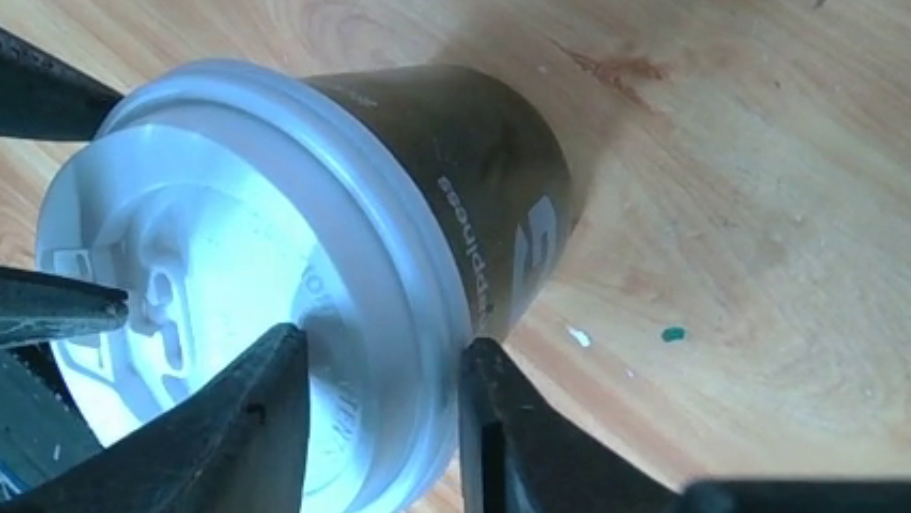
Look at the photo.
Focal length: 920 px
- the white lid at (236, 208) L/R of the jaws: left
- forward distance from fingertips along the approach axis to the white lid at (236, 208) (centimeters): 1.5
